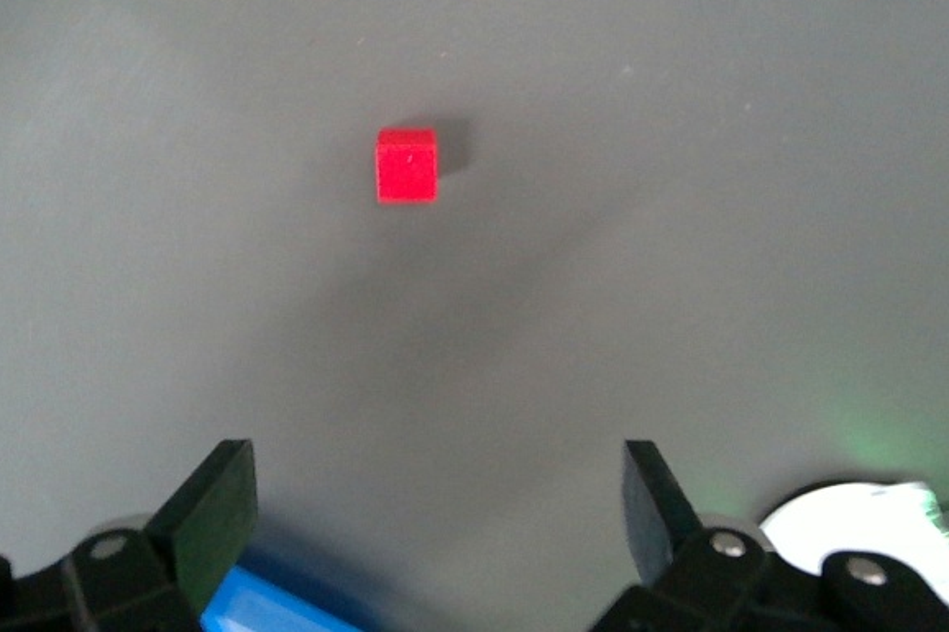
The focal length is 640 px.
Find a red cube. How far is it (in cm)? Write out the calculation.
Pixel: (406, 151)
Edge pixels: (376, 166), (435, 166)
Span in pixels = 435 - 376 = 59 px
Physical span ~ 3.3 cm
Distance = focal length * physical span / span in pixels = 640 * 3.3 / 59 = 35.8 cm
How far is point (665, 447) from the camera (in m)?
0.519
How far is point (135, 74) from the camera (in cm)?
36.3
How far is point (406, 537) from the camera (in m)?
0.541
